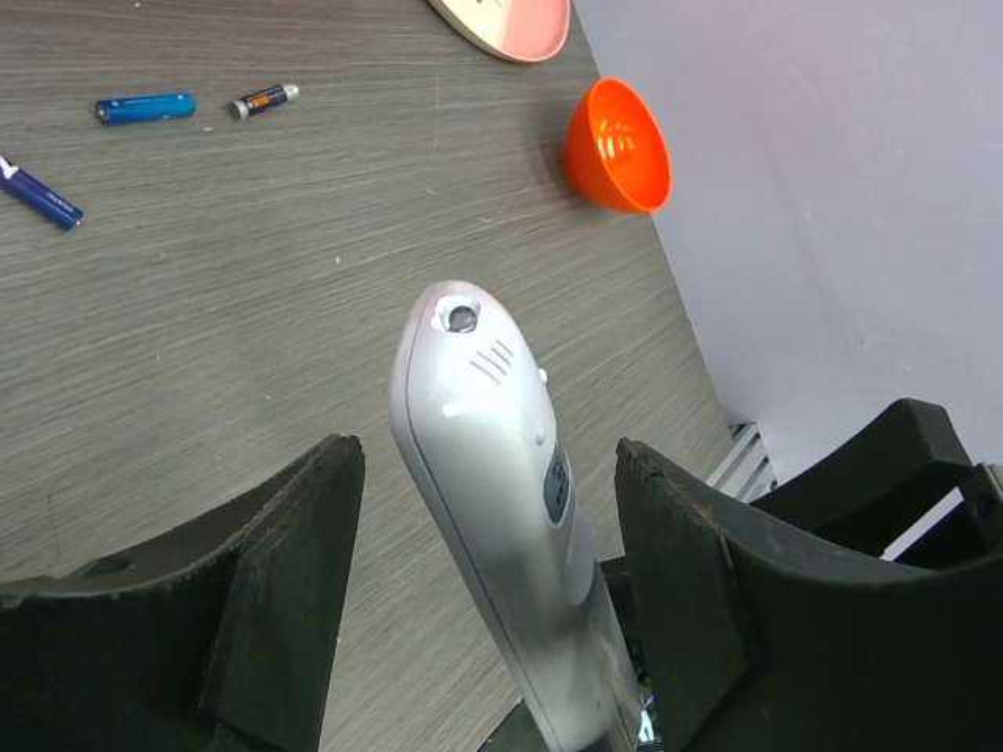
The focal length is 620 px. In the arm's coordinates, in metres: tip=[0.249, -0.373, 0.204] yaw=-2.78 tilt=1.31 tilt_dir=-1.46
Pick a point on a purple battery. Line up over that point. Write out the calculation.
Purple battery: at (19, 184)
Where the gripper would land: (210, 516)
Error right in the image ~ -0.096 m
Error up in the image ~ 0.121 m
Image right, in the arm's axes = (cos(yaw), sin(yaw)) = (cos(-2.78), sin(-2.78)) = (-0.935, -0.354)
Image up, in the arm's axes = (-sin(yaw), cos(yaw)) = (0.354, -0.935)
Move = error right * image right + error up * image up = -0.096 * (-0.935, -0.354) + 0.121 * (0.354, -0.935) = (0.133, -0.079) m
Goal = tip + move = (0.249, -0.373) + (0.133, -0.079) = (0.382, -0.452) m
Distance to move = sqrt(0.133**2 + (-0.079)**2) = 0.155 m
Lined up already (within 0.02 m)? 0.155 >= 0.02, so no
